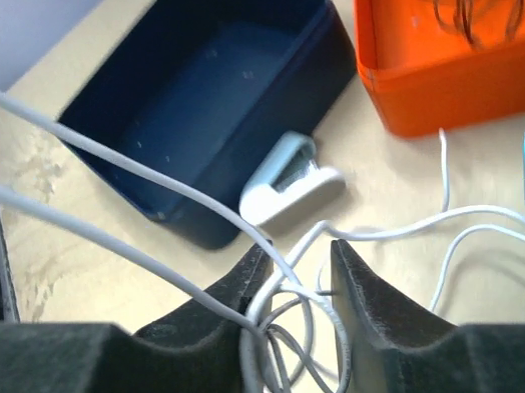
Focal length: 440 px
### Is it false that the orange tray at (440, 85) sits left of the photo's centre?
Yes.

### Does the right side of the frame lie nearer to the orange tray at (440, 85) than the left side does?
Yes.

